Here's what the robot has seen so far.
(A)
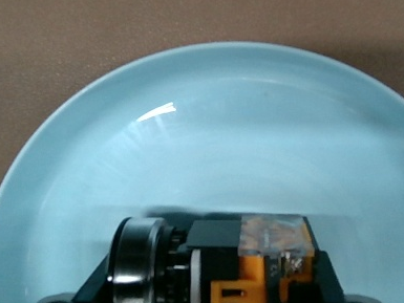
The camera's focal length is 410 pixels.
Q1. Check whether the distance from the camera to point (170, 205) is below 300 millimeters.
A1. yes

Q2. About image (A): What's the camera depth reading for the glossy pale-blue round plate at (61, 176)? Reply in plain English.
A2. The glossy pale-blue round plate at (61, 176) sits about 155 millimeters away.

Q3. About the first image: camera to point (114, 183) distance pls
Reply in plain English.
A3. Point (114, 183) sits about 156 millimeters away.

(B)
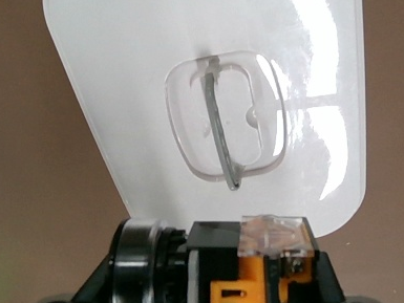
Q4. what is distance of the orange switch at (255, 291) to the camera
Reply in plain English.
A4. About 124 millimeters from the camera.

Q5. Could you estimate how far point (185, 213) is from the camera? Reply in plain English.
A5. I'd estimate 414 millimeters.

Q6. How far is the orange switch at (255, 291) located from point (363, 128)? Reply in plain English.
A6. Just about 270 millimeters.

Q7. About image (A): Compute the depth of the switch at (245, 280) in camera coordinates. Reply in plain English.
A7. 124 millimeters.

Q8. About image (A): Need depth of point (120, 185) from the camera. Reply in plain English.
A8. I'd say 156 millimeters.

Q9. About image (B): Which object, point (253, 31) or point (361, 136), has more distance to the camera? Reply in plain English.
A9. I think point (361, 136).

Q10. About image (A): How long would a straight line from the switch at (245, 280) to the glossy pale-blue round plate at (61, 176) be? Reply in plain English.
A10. It comes to 78 millimeters.

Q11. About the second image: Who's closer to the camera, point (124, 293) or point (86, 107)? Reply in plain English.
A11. Should be point (124, 293).

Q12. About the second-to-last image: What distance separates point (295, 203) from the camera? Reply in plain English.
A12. Looks like 147 millimeters.

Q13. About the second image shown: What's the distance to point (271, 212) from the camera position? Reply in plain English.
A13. 408 millimeters, roughly.

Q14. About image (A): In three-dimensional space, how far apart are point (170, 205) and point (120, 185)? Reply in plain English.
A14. About 20 millimeters.

